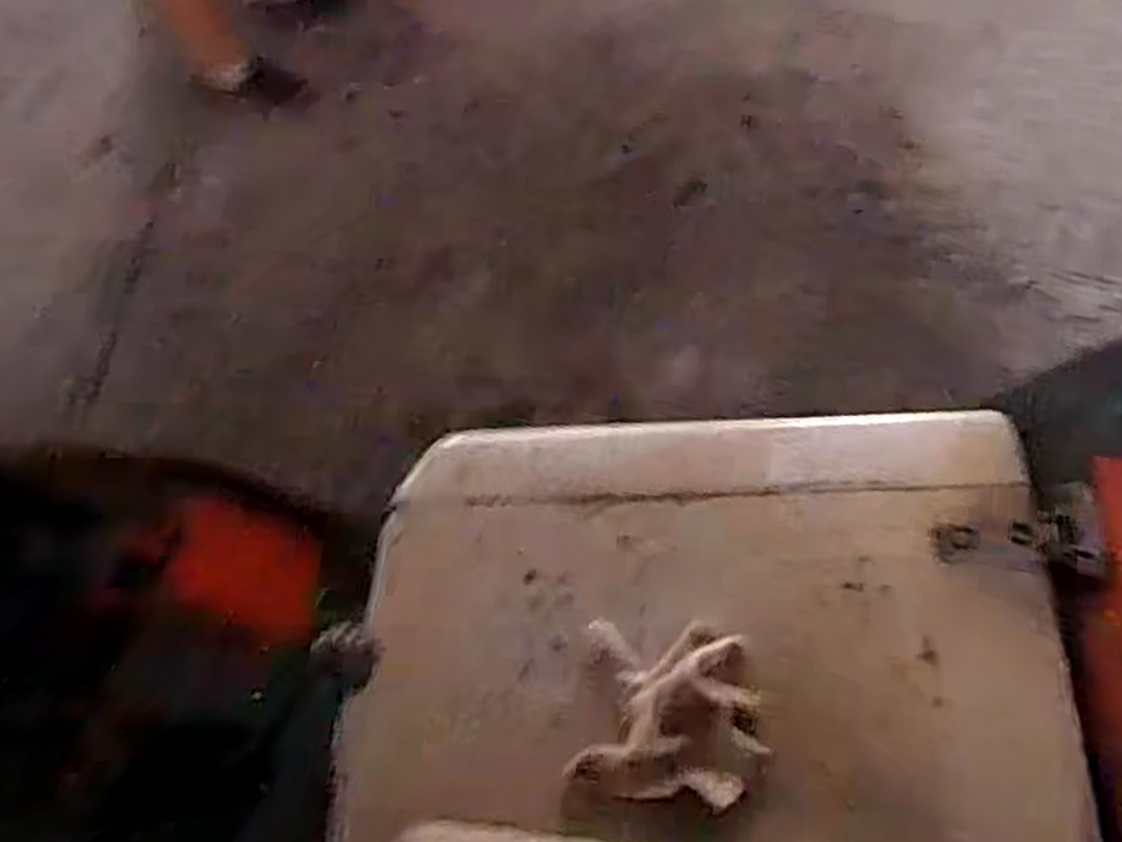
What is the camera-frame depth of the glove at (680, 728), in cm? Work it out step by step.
Edges: (571, 757), (769, 757)
Real size parallel to the image plane: about 16.4 cm
Apparent size = 769 - 571 = 198 px
Focal length: about 920 px
Depth = focal length * real size / apparent size = 920 * 16.4 / 198 = 76.2 cm
